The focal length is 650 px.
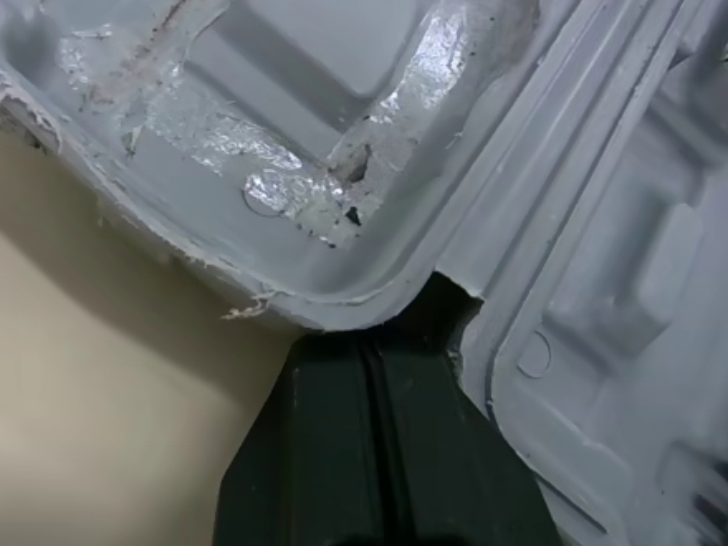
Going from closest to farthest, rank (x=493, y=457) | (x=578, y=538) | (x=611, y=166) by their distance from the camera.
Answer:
(x=493, y=457), (x=578, y=538), (x=611, y=166)

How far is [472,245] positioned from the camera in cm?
8.9

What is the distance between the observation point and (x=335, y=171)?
10.3 centimetres

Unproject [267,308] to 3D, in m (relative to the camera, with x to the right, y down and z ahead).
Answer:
(-0.011, 0.004, 0.074)

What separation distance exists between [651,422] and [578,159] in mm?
44

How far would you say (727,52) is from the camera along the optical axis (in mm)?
125

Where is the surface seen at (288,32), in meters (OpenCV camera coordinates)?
(-0.012, -0.038, 0.101)

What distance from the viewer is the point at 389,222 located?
3.75 inches

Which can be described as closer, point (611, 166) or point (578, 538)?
point (578, 538)

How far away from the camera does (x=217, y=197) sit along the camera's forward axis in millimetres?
95

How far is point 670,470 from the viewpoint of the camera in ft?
0.351

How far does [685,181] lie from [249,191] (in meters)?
0.083

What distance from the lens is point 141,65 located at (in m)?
0.096

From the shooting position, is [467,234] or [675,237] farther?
[675,237]

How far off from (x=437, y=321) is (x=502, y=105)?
3.7 centimetres

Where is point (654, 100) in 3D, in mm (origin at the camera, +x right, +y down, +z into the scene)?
(54, -32, 126)

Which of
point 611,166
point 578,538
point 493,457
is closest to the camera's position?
point 493,457

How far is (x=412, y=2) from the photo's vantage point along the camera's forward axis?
11.7cm

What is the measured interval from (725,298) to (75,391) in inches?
4.46

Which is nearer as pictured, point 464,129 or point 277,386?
point 277,386

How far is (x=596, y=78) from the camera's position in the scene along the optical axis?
0.358 ft
